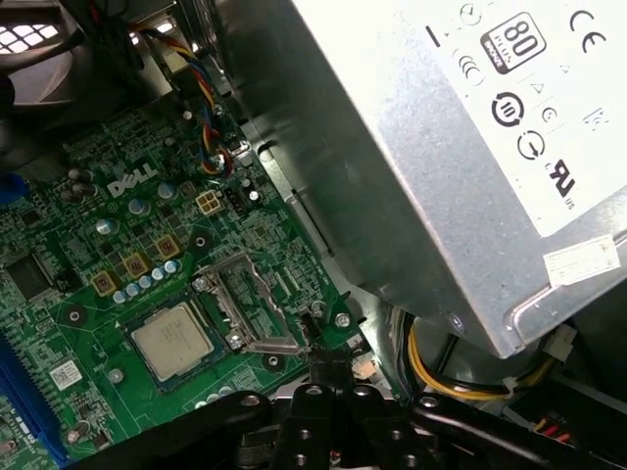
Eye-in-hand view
Operator: How far from the spot at pixel <62, 268> is the grey power supply at <442, 147>?
Robot: 20.3 cm
Operator: Say the depth of the grey power supply at <442, 147>.
Robot: 7.3 cm
Operator: The spot at pixel <446, 324> vs the spot at pixel <568, 269>, which is nearer the lens?
Robot: the spot at pixel <568, 269>
Operator: For this image, determine the depth of the spot at pixel <157, 50>.
Robot: 18.0 cm
Operator: Would the spot at pixel <226, 57> be farther from the viewpoint than the spot at pixel <253, 400>? Return a boolean.
Robot: true
